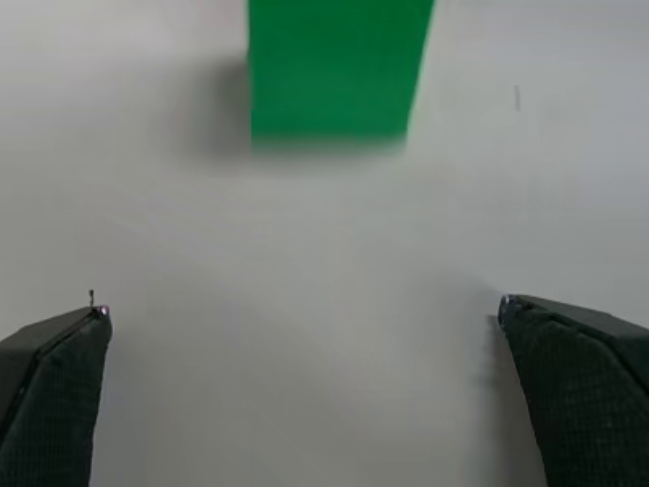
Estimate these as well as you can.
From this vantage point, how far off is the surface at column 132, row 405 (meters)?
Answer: Roughly 0.093 meters.
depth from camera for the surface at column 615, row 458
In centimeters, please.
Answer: Roughly 7.3 centimeters.
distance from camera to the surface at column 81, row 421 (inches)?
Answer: Roughly 3.2 inches.
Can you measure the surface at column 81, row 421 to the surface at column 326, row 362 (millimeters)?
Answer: Roughly 39 millimeters.
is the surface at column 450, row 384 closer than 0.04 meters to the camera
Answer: Nope.
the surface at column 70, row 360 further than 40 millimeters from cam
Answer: Yep.
